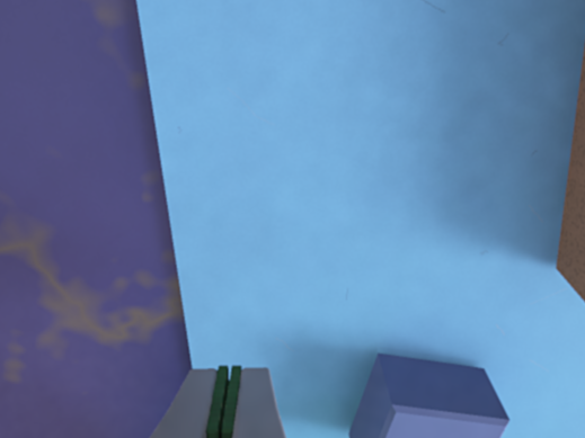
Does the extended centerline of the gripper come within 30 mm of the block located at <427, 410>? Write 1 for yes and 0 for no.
0
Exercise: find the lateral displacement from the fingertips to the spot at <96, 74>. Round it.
Maybe 3 cm left.
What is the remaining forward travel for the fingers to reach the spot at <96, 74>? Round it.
I'd say 2 cm.
